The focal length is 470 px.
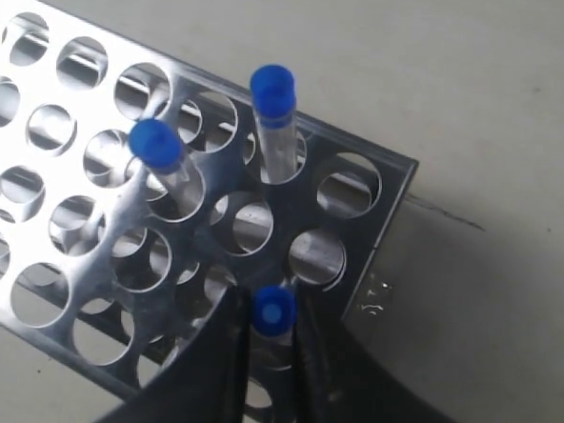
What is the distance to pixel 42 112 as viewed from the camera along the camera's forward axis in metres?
0.170

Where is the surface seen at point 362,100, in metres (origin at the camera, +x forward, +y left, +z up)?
(0.238, -0.041, 0.057)

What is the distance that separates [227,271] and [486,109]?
0.513ft

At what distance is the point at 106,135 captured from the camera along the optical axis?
16.6 cm

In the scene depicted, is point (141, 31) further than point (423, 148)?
Yes

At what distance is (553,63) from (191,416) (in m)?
0.239

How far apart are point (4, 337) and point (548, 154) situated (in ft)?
0.946

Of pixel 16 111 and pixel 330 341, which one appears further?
pixel 16 111

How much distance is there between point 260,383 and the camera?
0.147 meters

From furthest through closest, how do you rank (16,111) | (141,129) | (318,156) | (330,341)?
(16,111)
(318,156)
(141,129)
(330,341)

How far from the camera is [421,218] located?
228 millimetres

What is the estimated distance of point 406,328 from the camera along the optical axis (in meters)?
0.224

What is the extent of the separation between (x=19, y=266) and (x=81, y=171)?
3.8cm

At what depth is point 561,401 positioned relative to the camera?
8.34 inches

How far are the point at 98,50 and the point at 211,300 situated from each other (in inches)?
3.98

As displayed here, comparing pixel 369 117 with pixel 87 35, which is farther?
pixel 369 117

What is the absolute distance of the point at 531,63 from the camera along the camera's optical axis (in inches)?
9.04

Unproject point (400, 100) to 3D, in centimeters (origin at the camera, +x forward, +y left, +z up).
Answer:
(23.6, -6.0, 5.6)

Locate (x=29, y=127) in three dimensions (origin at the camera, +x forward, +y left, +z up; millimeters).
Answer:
(170, 92, 31)

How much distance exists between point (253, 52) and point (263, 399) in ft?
0.572

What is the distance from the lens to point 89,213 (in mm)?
166

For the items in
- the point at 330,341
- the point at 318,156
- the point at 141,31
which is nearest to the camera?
the point at 330,341

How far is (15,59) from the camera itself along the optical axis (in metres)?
0.173
